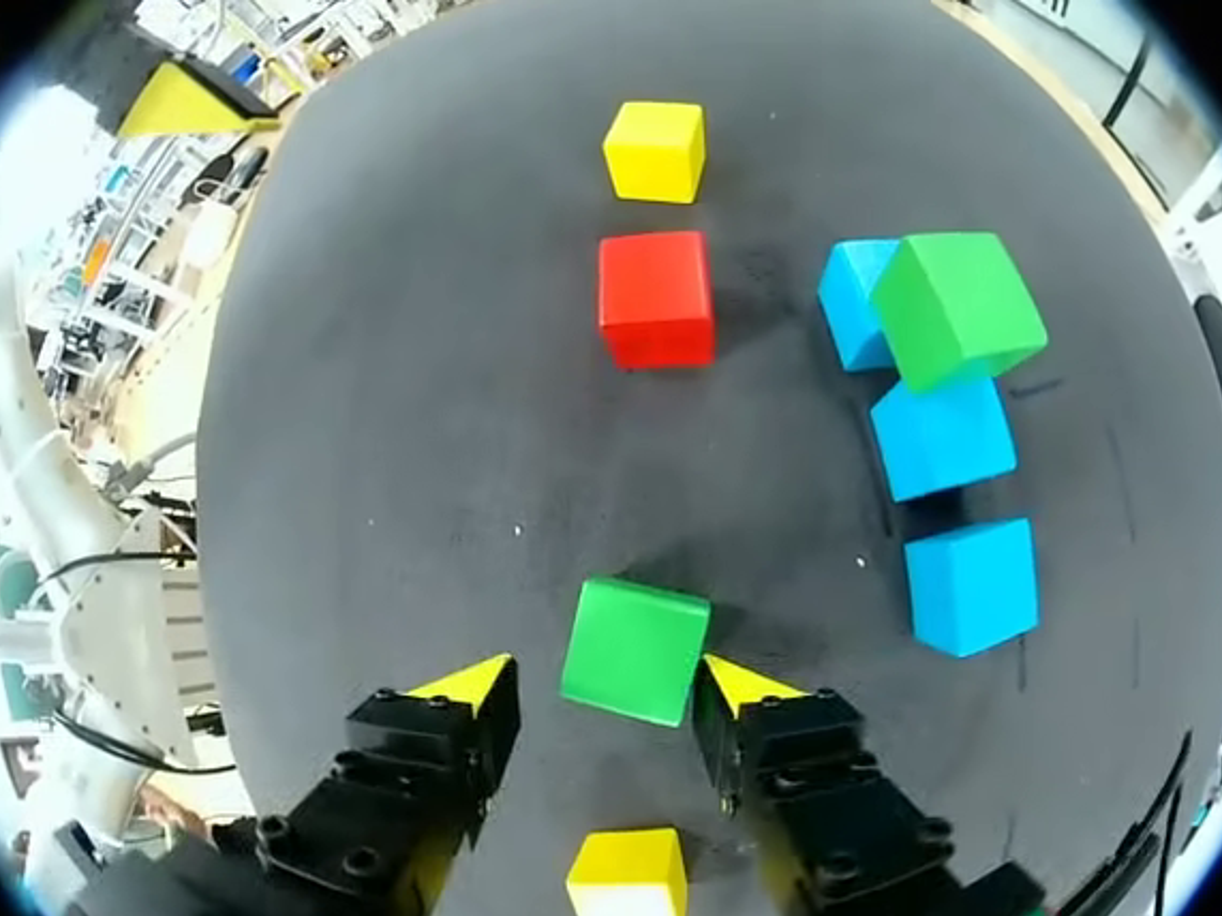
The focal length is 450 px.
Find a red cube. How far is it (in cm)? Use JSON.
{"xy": [653, 277], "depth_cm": 11.0}
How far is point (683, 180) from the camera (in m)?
0.130
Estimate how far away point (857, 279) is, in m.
0.099
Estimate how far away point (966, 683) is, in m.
0.105
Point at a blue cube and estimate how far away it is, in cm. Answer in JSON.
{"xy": [972, 576], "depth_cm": 8.4}
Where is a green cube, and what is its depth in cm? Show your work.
Position in the image: (638, 636)
Opposite edges: (573, 634), (695, 665)
Size in pixels = sqrt((695 - 573)^2 + (665 - 634)^2) = 126 px
Physical size ≈ 2.9 cm
Depth = focal length * physical size / size in pixels = 450 * 2.9 / 126 = 10.4 cm
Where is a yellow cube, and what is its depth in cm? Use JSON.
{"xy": [658, 140], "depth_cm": 11.6}
